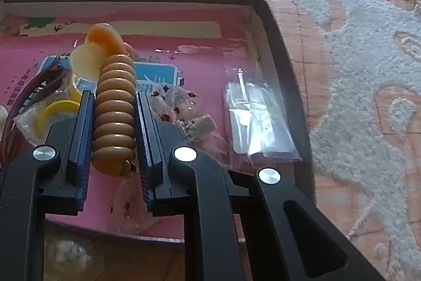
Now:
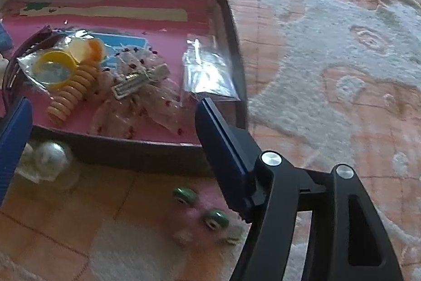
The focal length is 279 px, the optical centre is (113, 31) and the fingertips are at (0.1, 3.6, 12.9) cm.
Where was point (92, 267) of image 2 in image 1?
out of view
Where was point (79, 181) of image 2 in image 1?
[104, 270]
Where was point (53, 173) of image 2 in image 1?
[73, 274]
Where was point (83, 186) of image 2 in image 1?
[110, 273]
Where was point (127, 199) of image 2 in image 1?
out of view
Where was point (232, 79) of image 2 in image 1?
[289, 127]
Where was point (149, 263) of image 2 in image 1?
out of view
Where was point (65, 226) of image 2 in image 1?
out of view
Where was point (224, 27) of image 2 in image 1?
[270, 50]
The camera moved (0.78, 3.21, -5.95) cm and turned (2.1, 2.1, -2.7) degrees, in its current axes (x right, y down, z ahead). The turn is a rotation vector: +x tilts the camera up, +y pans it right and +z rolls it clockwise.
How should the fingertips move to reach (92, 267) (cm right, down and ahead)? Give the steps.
In image 1: out of view, so can't triangulate
Estimated depth: about 11.4 cm
Right of the camera: about -1.1 cm
Down from the camera: about 13.1 cm
Offset = (right, down, depth) - fingertips = (-1.1, 13.1, 11.4) - (0.1, 3.6, 12.9) = (-1.2, 9.5, -1.5) cm
Between the fingers? no
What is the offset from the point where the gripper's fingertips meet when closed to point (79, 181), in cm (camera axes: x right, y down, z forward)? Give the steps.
In image 1: (104, 270)
Lens distortion: too large to triangulate
Estimated depth: about 16.6 cm
Right of the camera: about -2.3 cm
Down from the camera: about 10.0 cm
Offset = (right, down, depth) - fingertips = (-2.3, 10.0, 16.6) - (0.1, 3.6, 12.9) = (-2.4, 6.4, 3.7) cm
Between the fingers? no
